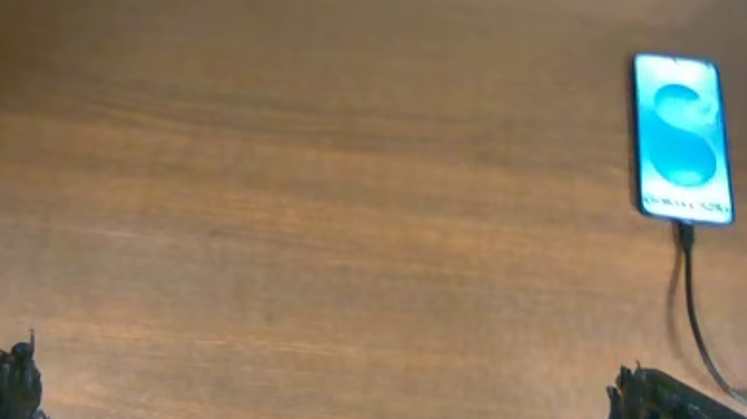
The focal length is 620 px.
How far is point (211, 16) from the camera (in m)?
0.583
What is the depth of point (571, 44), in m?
0.580
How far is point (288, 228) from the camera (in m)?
0.503
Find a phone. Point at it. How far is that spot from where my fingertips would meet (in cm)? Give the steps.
Where the fingertips would meet: at (332, 397), depth: about 9.5 cm
Phone: at (684, 182), depth: about 51.8 cm
Ahead = object depth - fingertip depth = 51.8 - 9.5 = 42.3 cm
Right of the fingertips: about 29.1 cm
Down from the fingertips: about -3.0 cm
Straight-line distance = sqrt(ahead^2 + right^2 + down^2) = sqrt(42.3^2 + 29.1^2 + (-3.0)^2) = 51.4 cm
